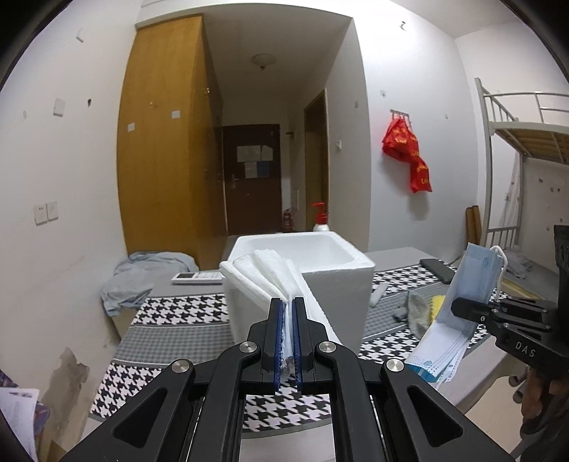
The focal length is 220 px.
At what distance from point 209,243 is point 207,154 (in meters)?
0.933

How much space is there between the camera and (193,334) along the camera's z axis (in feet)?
1.189

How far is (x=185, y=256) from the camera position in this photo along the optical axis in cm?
140.5

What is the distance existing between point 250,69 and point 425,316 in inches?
126.79

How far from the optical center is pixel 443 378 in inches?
4.61

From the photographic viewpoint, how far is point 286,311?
11.9cm

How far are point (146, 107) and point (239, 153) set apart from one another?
8.788 ft

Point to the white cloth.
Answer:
(274, 274)

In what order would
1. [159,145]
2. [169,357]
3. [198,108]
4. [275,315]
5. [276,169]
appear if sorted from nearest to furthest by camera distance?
[275,315] → [169,357] → [159,145] → [198,108] → [276,169]

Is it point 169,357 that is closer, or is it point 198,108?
point 169,357

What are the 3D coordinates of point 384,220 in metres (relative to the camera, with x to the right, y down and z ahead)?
(0.769, -0.210, 1.579)

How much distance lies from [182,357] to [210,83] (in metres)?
2.630

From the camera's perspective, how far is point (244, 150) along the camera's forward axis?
12.036 ft

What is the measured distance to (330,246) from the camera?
1.187 ft

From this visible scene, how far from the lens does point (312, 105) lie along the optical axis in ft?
7.642

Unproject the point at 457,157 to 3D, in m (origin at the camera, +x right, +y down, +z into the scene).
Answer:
(1.725, -0.906, 1.564)

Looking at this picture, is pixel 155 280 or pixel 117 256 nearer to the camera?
pixel 155 280

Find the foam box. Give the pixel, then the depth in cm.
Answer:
(320, 256), 38.3 cm

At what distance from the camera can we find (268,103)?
3.466m
